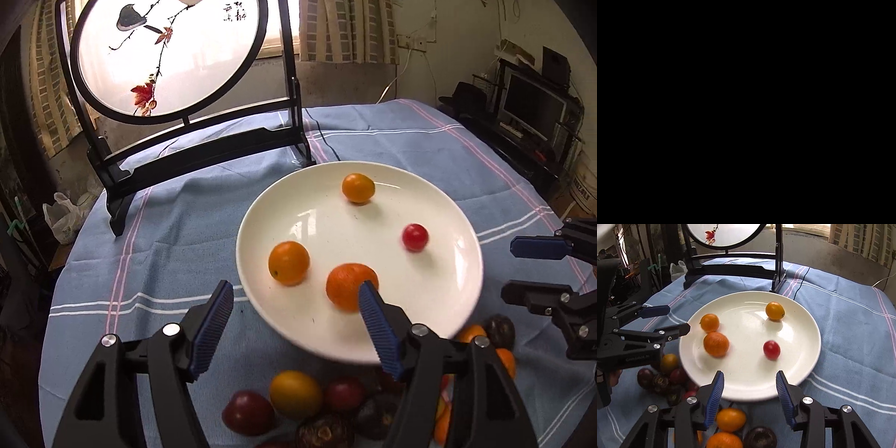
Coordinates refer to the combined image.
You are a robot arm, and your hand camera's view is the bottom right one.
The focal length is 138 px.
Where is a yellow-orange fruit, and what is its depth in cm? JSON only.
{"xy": [774, 310], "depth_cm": 27.1}
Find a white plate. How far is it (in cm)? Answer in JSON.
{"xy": [803, 366], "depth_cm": 19.8}
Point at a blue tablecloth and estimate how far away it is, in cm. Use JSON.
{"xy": [861, 326], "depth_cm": 26.6}
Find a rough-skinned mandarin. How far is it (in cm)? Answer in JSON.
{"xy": [716, 344], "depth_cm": 21.7}
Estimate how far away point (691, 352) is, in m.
0.23
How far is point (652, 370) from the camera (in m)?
0.23
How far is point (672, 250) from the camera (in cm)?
112.0
